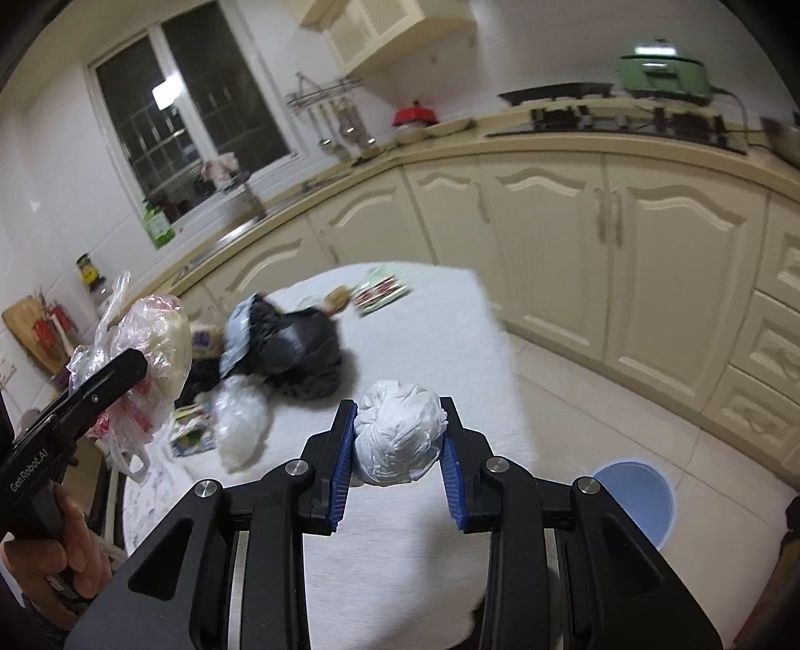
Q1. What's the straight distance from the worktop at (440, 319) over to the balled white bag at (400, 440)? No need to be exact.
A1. 0.23 metres

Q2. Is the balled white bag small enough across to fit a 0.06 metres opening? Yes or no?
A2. Yes

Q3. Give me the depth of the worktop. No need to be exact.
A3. 0.31 metres

